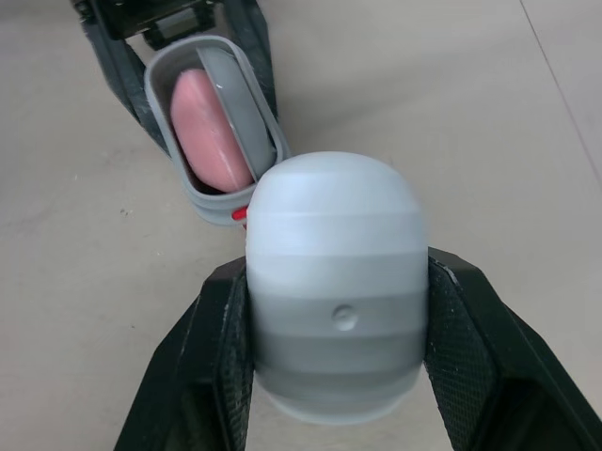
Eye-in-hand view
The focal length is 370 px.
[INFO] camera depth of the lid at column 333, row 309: 7.4 cm
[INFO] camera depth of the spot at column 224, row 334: 6.4 cm
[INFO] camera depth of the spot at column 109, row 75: 14.6 cm
